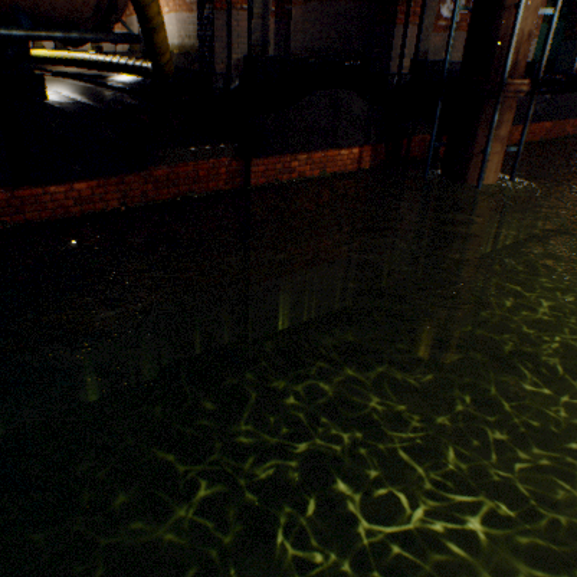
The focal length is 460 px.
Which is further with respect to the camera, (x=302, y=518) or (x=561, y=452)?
(x=561, y=452)

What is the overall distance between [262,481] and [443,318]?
186 inches

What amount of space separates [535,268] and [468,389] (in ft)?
20.8

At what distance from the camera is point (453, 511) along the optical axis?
7.11 m

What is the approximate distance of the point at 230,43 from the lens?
27.9 ft

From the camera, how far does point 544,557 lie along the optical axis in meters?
6.51

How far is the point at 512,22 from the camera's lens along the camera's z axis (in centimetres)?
678

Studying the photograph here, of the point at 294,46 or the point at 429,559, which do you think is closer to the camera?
the point at 429,559

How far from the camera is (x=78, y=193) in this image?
584cm

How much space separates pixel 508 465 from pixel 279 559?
4232mm

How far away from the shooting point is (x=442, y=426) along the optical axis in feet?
28.3

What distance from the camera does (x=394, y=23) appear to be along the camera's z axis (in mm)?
10965

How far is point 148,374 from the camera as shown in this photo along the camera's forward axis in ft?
25.4

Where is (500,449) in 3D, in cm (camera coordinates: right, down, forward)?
(369, 281, 837)

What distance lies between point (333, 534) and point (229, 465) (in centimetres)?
181

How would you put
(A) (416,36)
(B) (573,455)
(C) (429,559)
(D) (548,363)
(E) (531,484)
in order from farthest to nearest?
(A) (416,36), (D) (548,363), (B) (573,455), (E) (531,484), (C) (429,559)

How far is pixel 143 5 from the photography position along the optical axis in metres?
6.72

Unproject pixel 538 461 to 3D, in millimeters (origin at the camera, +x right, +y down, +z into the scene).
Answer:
(4274, 2942, 8214)

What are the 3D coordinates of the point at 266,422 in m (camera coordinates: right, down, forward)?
(-0.39, 2.29, 8.03)

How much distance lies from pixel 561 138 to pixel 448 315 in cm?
795

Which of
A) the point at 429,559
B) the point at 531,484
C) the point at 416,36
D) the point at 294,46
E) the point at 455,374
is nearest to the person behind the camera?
the point at 429,559

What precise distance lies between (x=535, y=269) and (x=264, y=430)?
10178mm

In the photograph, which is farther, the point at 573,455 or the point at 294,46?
the point at 294,46
